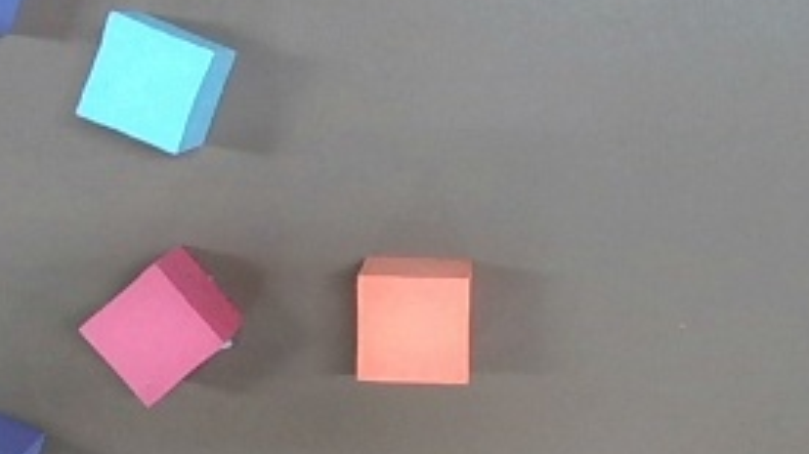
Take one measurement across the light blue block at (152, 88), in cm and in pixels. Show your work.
Actual size: about 6.2 cm
Edges: (135, 137), (175, 27)
Size in pixels = sqrt((175 - 135)^2 + (137 - 27)^2) = 117 px
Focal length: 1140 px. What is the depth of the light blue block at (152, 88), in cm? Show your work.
Depth = focal length * actual size / size in pixels = 1140 * 6.2 / 117 = 60.4 cm
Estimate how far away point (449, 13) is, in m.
0.649
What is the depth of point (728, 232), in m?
0.666
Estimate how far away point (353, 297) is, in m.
0.680
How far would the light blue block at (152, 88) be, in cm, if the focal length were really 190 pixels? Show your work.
Depth = focal length * actual size / size in pixels = 190 * 6.2 / 117 = 10.1 cm
